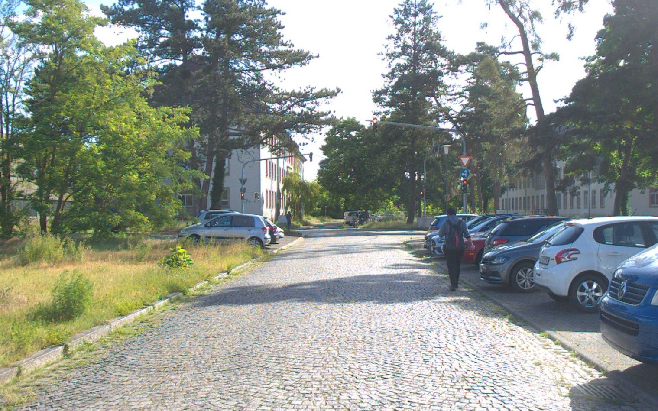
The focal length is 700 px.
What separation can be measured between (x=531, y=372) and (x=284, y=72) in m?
47.4

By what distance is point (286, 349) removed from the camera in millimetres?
7923

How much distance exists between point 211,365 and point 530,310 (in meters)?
6.22

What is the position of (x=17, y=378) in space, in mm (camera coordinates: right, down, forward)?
(-3077, 1633, 7069)

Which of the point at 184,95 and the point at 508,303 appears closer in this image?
the point at 508,303

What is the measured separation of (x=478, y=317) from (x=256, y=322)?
11.0 feet

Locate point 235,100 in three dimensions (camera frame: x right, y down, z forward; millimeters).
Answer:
(-6662, -7072, 50209)

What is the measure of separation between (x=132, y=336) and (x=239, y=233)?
19.7 meters

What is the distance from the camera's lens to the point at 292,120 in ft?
149

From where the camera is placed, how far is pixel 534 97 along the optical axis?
47.3 meters

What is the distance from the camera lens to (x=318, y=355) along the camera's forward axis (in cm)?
749

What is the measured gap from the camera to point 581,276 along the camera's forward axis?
36.7 ft

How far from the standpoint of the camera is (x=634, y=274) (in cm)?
659

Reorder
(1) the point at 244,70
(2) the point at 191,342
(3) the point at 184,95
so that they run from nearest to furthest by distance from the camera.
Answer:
(2) the point at 191,342 < (3) the point at 184,95 < (1) the point at 244,70

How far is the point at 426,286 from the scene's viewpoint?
14934mm

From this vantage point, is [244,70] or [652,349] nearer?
[652,349]

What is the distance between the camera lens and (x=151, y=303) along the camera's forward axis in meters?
12.0

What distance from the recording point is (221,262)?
20.1 meters

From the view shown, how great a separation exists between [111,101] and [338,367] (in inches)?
930

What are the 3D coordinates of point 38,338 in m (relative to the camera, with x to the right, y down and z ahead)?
(-3.30, 1.45, 8.13)

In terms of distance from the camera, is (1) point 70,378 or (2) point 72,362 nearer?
(1) point 70,378

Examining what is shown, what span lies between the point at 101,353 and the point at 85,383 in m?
1.81

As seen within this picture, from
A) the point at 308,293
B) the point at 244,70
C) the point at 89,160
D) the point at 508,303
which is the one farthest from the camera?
the point at 244,70
